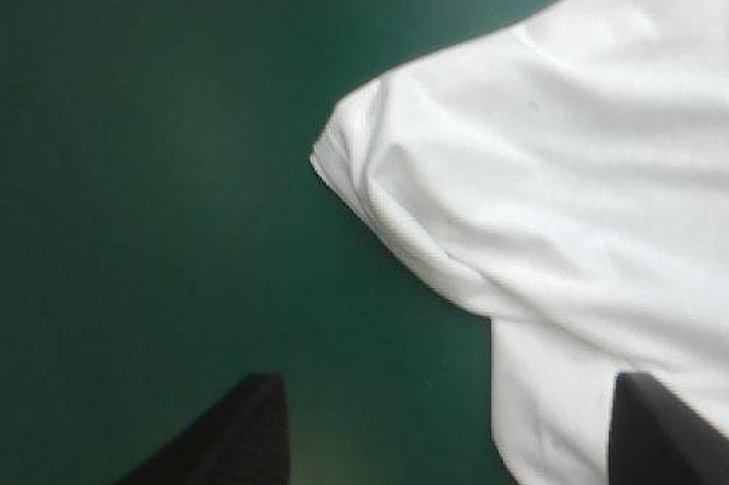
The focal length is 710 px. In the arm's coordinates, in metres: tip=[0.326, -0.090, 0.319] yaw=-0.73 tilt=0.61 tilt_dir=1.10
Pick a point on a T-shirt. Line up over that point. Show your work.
T-shirt: pixel (657, 175)
Spot straight below the gripper: (536, 403)
Gap right in the picture: about 0.063 m
Gap up in the picture: about 0.106 m
Picture right, in the arm's axes = (cos(yaw), sin(yaw)) = (cos(-0.73), sin(-0.73)) = (0.745, -0.667)
Picture up, in the arm's axes = (-sin(yaw), cos(yaw)) = (0.667, 0.745)
Move = gap right * picture right + gap up * picture up = 0.063 * (0.745, -0.667) + 0.106 * (0.667, 0.745) = (0.118, 0.037) m
Target = tip + move = (0.326, -0.090) + (0.118, 0.037) = (0.444, -0.053) m
Length of the move = sqrt(0.118^2 + 0.037^2) = 0.124 m
Lined up before the move (within 0.02 m)? 0.124 >= 0.02, so no
